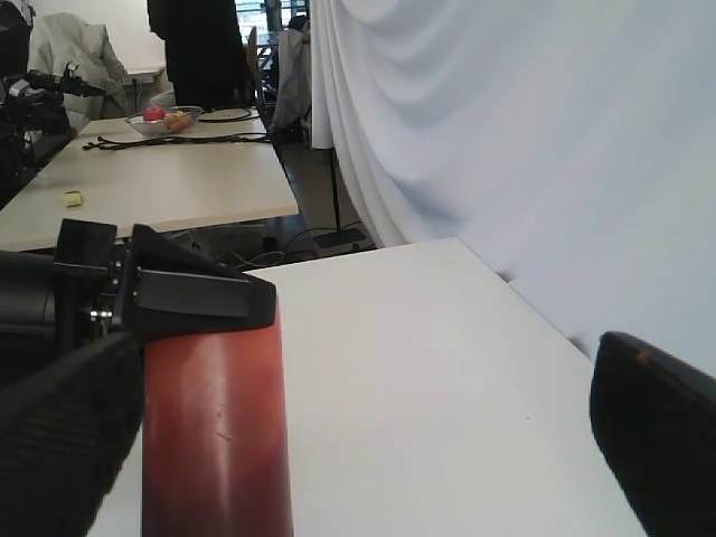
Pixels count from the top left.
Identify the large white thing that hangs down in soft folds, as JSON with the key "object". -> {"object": "cloth sheet"}
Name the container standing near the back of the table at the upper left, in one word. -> bowl
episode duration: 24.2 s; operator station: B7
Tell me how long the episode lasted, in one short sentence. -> The episode lasted 24.2 s.
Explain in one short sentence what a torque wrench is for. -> A torque wrench tightens bolts or nuts to a set torque.
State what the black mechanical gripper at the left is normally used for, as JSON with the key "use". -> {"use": "grasping and holding objects"}
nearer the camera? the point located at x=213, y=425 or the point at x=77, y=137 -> point located at x=213, y=425
